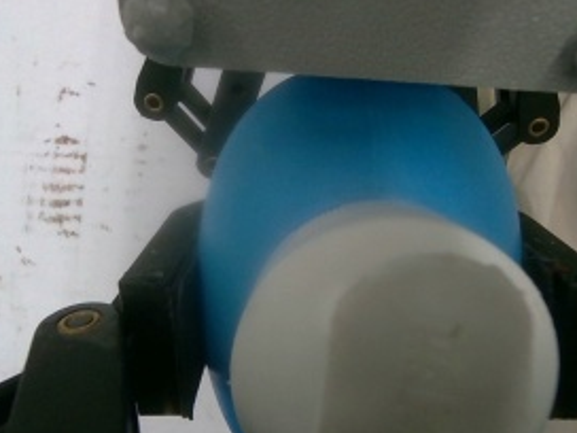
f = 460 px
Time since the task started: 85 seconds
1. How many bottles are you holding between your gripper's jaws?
Just one.
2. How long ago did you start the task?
85 seconds ago.
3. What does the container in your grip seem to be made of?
Plastic, by the look of it.
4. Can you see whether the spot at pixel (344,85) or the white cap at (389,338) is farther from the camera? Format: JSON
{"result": "spot at pixel (344,85)"}
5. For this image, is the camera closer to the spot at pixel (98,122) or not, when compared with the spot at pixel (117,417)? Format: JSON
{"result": false}
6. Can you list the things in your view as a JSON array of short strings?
["blue bottle", "white cap", "black gripper jaws", "grey gripper body", "white surface with brown marks"]
